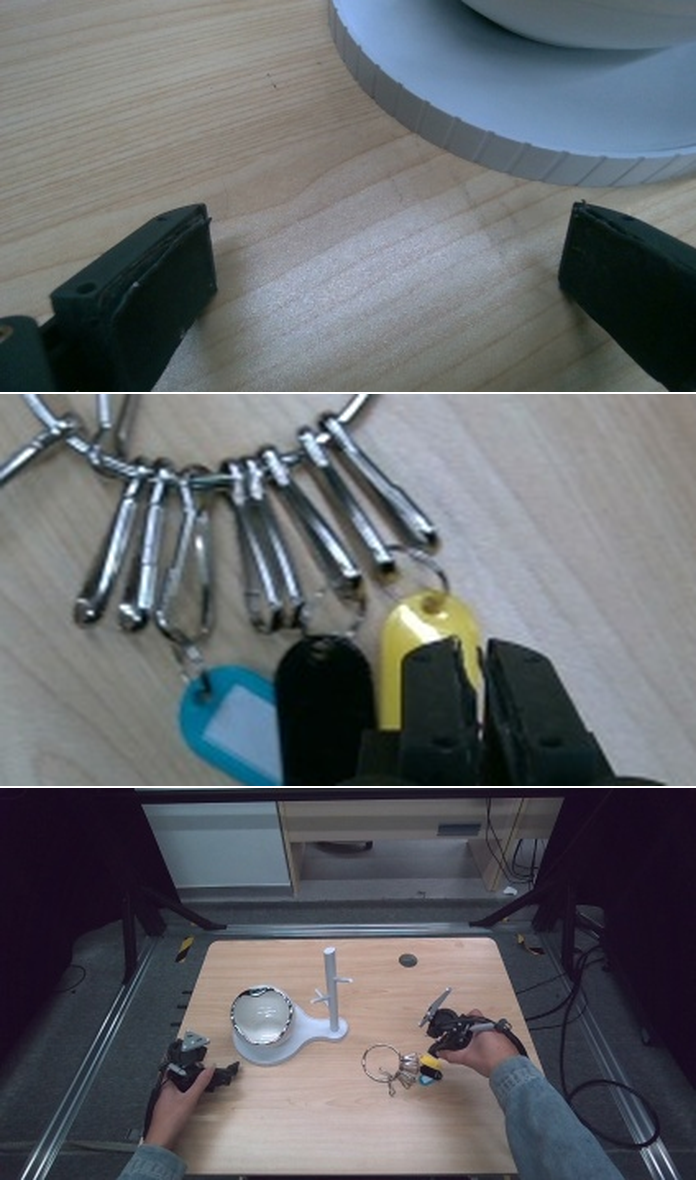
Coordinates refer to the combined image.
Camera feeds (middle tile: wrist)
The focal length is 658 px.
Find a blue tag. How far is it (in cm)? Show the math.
Location: (230, 730)
Edge pixels: (187, 742), (280, 733)
Size in pixels = √((280 − 187)² + (742 − 733)²) = 93 px
True size ≈ 2.0 cm
Depth = focal length × true size ÷ size in pixels = 658 × 2.0 ÷ 93 = 14.2 cm
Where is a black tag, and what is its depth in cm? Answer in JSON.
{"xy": [324, 712], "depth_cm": 14.1}
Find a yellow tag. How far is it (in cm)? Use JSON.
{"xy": [425, 624], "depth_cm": 14.4}
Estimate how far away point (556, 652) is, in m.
0.151
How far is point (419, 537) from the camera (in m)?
0.148
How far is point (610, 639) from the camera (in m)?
0.152
